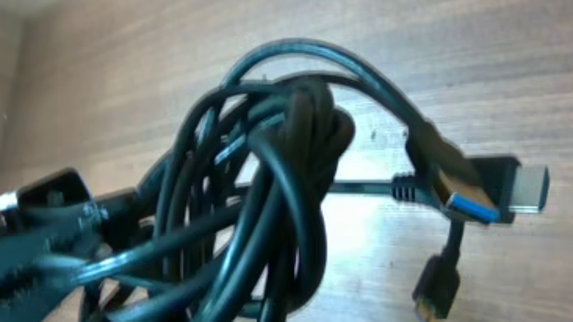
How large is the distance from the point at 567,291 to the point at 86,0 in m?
0.719

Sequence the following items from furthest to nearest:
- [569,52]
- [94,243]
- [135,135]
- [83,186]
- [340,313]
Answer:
[135,135]
[340,313]
[569,52]
[83,186]
[94,243]

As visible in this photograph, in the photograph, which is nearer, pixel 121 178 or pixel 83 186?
pixel 83 186

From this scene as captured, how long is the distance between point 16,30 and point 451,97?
803 millimetres

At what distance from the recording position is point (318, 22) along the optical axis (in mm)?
446

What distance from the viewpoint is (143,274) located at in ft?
0.459

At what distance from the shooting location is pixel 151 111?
1.920ft

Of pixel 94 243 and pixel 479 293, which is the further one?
pixel 479 293

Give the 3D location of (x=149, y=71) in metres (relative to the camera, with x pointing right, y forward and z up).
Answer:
(-0.164, 0.604, 0.107)

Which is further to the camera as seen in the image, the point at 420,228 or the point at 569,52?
the point at 420,228

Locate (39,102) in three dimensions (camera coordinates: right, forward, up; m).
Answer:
(-0.388, 0.789, 0.092)

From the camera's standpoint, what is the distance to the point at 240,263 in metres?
0.112

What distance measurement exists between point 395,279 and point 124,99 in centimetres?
42.1

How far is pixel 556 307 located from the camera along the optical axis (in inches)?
11.36

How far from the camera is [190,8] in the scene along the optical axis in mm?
575

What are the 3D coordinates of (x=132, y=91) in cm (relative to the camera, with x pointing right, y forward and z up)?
(-19.0, 62.1, 8.5)

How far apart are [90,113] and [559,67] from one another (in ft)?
1.857

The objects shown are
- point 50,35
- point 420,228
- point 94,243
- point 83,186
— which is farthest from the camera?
point 50,35

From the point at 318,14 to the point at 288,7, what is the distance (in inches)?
1.57

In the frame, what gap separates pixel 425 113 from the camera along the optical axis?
36.5 cm

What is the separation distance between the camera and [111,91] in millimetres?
652

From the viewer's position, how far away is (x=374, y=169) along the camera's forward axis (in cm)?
38.1

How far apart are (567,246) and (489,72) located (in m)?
0.121
